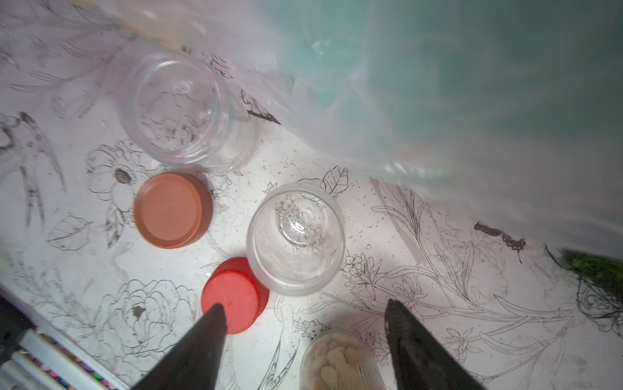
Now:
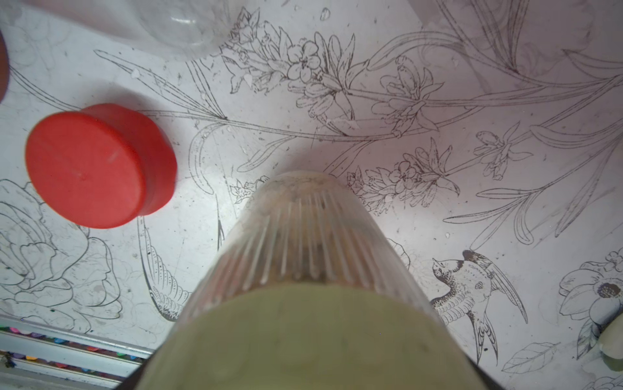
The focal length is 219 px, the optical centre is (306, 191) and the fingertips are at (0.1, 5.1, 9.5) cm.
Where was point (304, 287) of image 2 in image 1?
out of view
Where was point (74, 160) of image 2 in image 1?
[229, 294]
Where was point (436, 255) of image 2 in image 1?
out of view
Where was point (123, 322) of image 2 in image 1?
out of view
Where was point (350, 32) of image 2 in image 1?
[379, 257]
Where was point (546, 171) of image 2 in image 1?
[493, 365]
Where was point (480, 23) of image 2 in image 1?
[447, 270]
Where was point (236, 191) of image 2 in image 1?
[296, 324]
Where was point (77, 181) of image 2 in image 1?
[226, 304]
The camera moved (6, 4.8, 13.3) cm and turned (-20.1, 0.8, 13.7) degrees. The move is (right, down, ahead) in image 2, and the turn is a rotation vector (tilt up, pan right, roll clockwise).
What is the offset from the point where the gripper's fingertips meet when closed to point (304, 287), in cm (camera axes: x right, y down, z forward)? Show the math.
Match in image 1: out of view, so can't triangulate
Depth ≈ 6.1 cm
Right of the camera ≈ 0.0 cm
Down from the camera ≈ 2.5 cm
From the fingertips = (right, down, depth) − fingertips = (0.0, 2.5, 6.1) − (0.1, 5.1, 9.5) = (-0.1, -2.6, -3.4) cm
If I closed now, would that point be between the fingertips? no
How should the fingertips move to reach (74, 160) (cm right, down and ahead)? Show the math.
Match in image 1: (229, 294)
Lens distortion: small
Corrected for the turn = (229, 294) rotated by (20.1, -0.8, -13.7) degrees = (249, 225)
Disparity in x = 249 − 74 = 175 px
Pixels from centre = 249 − 306 = -57 px
Depth = (focal length × move right − pixels from centre × move ahead) ÷ disparity = (219 × 6 − (-57) × 13.3) ÷ 175 = (1314 − (-758.1)) ÷ 175 = 2072.1 ÷ 175 = 11.8 cm
Right of the camera ≈ -12.5 cm
Down from the camera ≈ -1.5 cm
From the fingertips = (right, down, depth) − fingertips = (-12.5, -1.5, 11.8) − (0.1, 5.1, 9.5) = (-12.6, -6.6, 2.3) cm
If I closed now, would that point be between the fingertips? no
